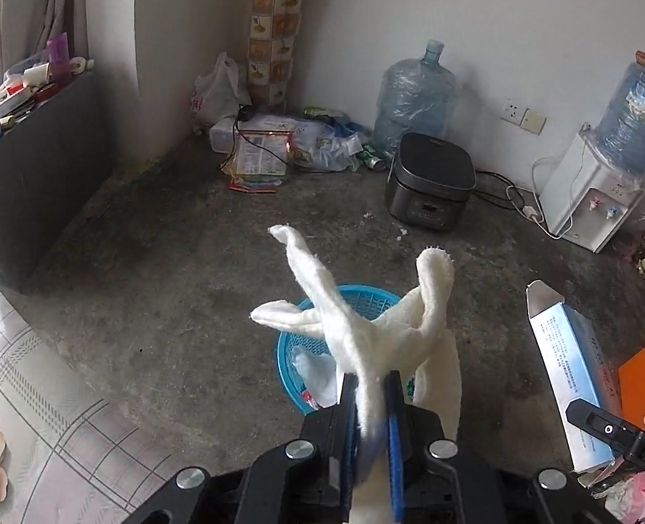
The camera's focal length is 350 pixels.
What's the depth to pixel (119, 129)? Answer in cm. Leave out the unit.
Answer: 105.5
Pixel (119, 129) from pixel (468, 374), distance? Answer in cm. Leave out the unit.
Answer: 134.9
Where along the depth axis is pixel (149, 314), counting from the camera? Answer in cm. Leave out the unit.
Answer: 75.5
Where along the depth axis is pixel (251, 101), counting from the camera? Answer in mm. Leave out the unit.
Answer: 1298
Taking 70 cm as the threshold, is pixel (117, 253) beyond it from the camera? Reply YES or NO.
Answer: YES
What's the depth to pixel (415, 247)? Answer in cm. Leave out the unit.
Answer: 98.1
